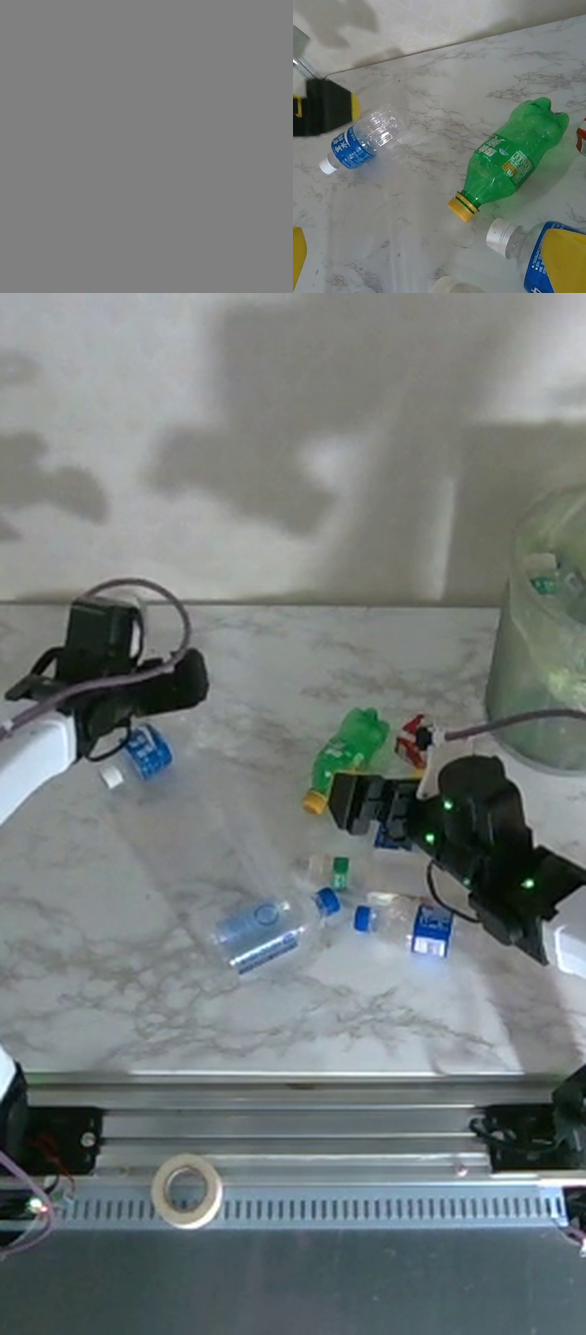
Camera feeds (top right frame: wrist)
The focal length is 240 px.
forward reach from the jaw tips to the green bottle @ <511, 159> (m)	0.148
the green bottle @ <511, 159> left/right of gripper	right
